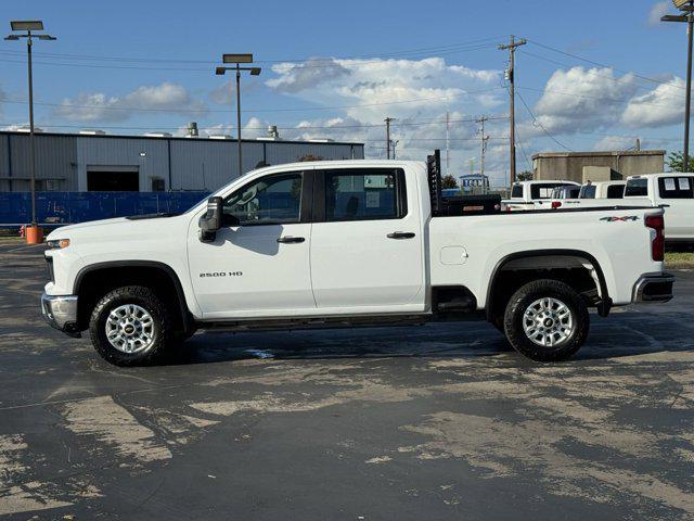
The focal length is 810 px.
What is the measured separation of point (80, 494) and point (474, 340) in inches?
230

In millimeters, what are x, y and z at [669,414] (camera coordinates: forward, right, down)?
(6281, 2494, 1186)

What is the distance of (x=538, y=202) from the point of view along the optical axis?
871 inches

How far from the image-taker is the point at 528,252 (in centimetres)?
812

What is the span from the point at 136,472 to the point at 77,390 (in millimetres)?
2565

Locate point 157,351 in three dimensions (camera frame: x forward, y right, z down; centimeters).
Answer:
(818, -190, 91)

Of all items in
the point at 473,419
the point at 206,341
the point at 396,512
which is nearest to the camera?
the point at 396,512

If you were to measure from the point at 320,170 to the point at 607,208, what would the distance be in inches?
116

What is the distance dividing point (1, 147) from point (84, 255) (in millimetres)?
60077

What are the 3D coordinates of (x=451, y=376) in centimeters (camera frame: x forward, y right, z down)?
(770, 99, 109)

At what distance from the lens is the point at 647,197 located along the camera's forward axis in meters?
20.8

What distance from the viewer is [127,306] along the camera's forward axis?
818 cm

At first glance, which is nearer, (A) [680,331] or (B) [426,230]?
(B) [426,230]

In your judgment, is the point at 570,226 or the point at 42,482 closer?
the point at 42,482

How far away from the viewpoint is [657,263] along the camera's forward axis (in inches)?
326

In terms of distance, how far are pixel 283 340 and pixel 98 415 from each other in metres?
3.64

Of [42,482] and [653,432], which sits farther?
[653,432]

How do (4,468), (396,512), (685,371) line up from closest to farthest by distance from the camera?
1. (396,512)
2. (4,468)
3. (685,371)

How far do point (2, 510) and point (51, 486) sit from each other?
1.28ft

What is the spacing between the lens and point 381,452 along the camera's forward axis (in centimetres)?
540

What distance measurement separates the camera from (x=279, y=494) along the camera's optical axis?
15.2 ft

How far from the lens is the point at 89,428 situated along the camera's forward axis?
6.05 meters

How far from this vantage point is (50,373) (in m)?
8.06
